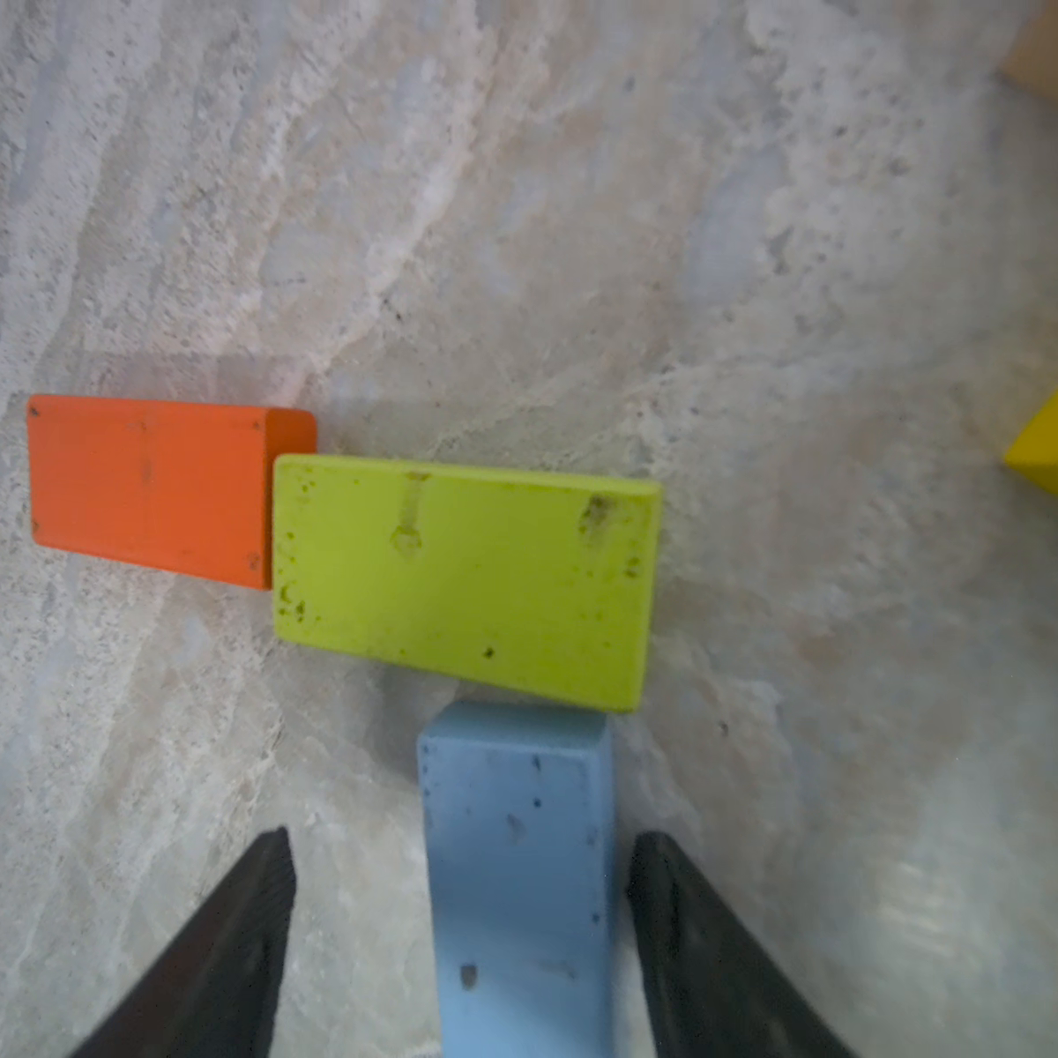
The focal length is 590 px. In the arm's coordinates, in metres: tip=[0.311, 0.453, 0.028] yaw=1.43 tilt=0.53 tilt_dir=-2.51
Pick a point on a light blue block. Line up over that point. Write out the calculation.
Light blue block: at (519, 871)
Where the gripper would land: (477, 864)
Error right in the image ≈ 0.007 m
Error up in the image ≈ 0.001 m
Image right, in the arm's axes = (cos(yaw), sin(yaw)) = (cos(1.43), sin(1.43)) = (0.140, 0.990)
Image up, in the arm's axes = (-sin(yaw), cos(yaw)) = (-0.990, 0.140)
Move = error right × image right + error up × image up = 0.007 × (0.140, 0.990) + 0.001 × (-0.990, 0.140) = (0.000, 0.007) m
Target = tip + move = (0.311, 0.453) + (0.000, 0.007) = (0.311, 0.460) m
Length of the move = √(0.000² + 0.007²) = 0.007 m
Already lined up (within 0.02 m)? 0.007 < 0.02, so yes
